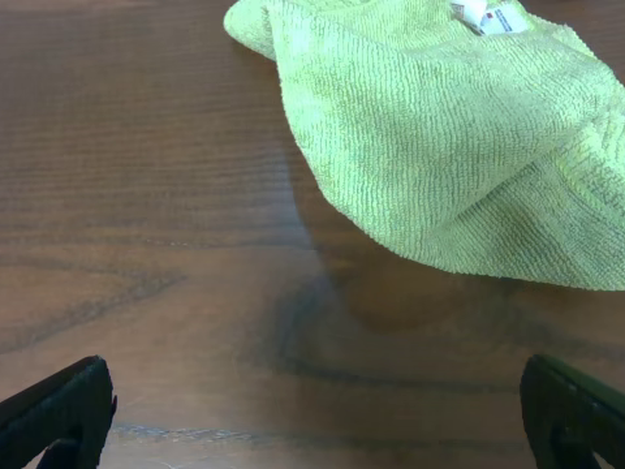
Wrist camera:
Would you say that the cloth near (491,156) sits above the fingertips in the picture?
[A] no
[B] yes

[B] yes

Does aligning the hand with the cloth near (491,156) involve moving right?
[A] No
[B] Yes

[B] Yes

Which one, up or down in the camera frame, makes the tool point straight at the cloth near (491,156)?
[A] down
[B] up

[B] up

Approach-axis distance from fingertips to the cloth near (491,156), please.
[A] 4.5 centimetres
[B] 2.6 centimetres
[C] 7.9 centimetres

[C] 7.9 centimetres

